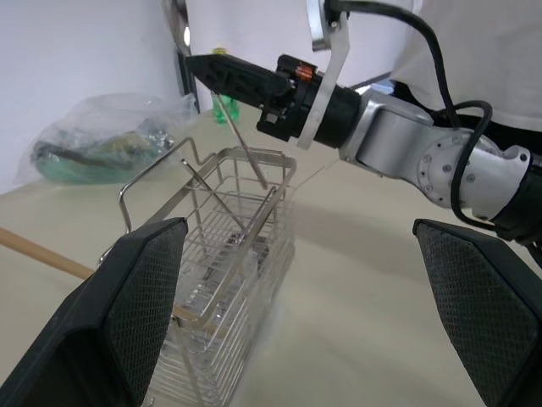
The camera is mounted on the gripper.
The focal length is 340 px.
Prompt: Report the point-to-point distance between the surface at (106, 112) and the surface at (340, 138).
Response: Roughly 534 millimetres.

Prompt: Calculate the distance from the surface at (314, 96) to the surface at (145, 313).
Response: Just about 198 millimetres.

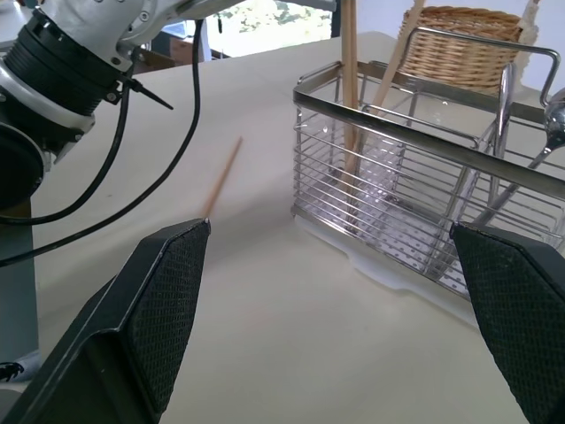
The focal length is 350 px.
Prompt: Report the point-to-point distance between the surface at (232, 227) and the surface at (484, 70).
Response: Roughly 515 millimetres.

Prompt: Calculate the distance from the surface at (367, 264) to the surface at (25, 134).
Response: Just about 271 millimetres.

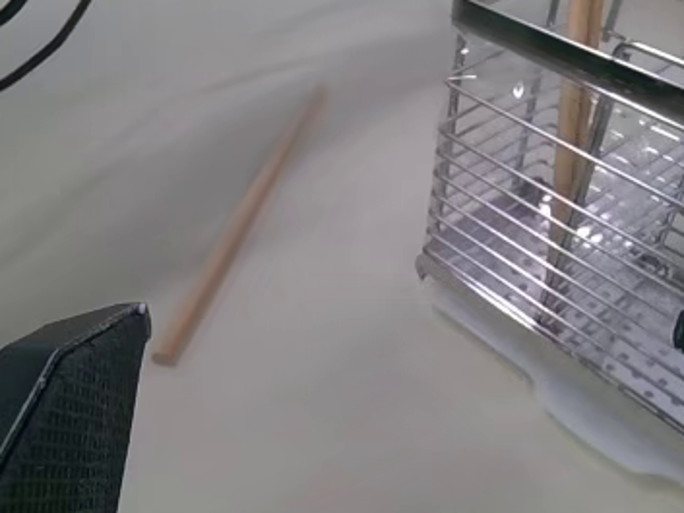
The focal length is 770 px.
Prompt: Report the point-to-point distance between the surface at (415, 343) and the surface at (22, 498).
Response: Roughly 272 millimetres.

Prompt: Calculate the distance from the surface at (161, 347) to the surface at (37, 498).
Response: Just about 257 millimetres.

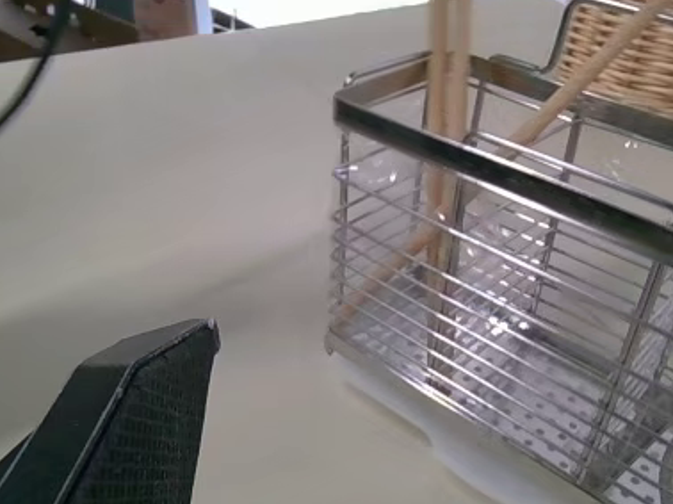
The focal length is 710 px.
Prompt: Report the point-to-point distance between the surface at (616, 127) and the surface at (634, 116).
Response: Roughly 15 millimetres.

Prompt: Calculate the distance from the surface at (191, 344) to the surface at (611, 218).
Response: Just about 147 millimetres.

